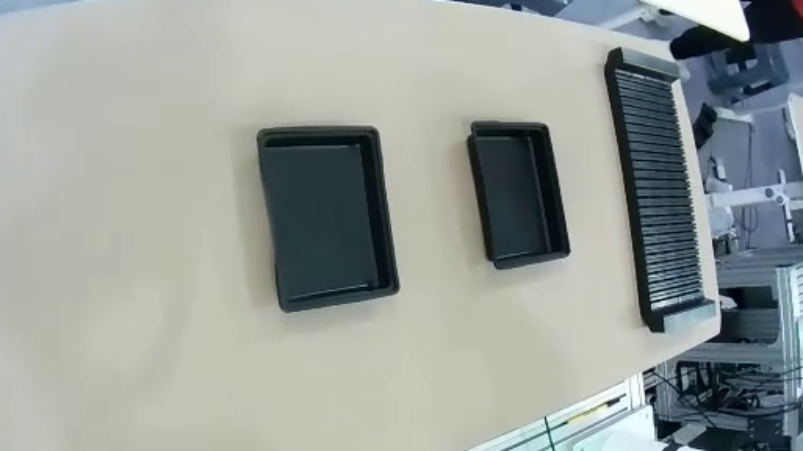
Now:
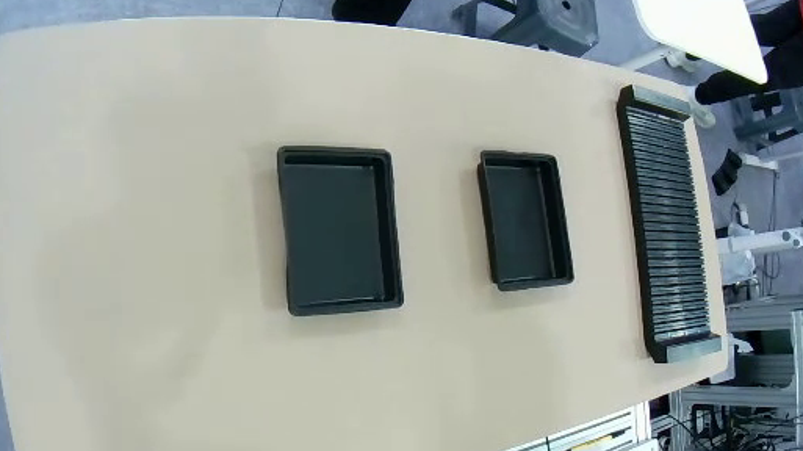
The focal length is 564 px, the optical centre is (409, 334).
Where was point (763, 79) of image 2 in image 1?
[745, 36]
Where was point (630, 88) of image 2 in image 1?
[618, 51]
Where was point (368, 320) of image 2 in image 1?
[363, 310]
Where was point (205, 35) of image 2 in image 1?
[172, 12]
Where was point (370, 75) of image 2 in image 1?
[351, 47]
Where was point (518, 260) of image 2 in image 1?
[513, 235]
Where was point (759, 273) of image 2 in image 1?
[738, 226]
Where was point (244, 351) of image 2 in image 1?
[235, 352]
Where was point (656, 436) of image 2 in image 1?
[647, 398]
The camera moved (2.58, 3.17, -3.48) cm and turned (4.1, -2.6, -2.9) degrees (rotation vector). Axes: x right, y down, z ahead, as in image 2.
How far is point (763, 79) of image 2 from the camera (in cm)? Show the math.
In image 1: (745, 36)
Lens distortion: too large to triangulate
Estimated depth ≈ 122.4 cm
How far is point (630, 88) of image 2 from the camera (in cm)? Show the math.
In image 1: (618, 51)
Lens distortion: too large to triangulate
Estimated depth ≈ 86.3 cm
